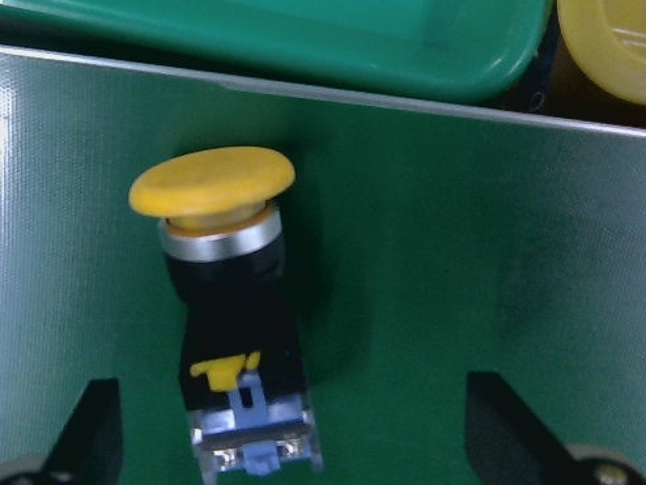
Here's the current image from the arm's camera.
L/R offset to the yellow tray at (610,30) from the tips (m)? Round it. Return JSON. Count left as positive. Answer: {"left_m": -0.10}
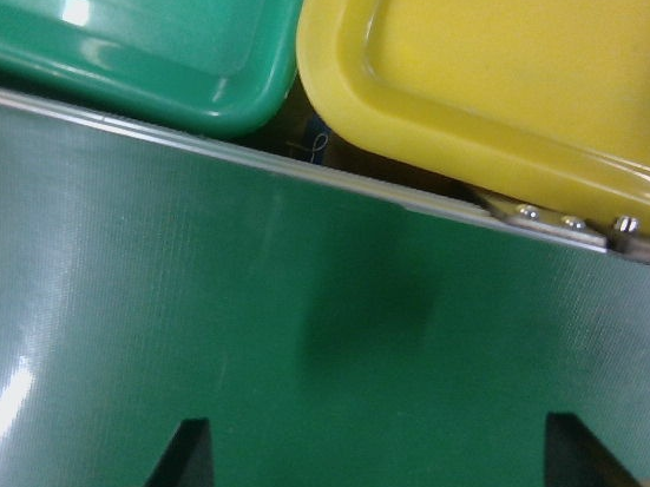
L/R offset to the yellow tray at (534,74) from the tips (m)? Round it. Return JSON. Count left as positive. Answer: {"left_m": -0.07}
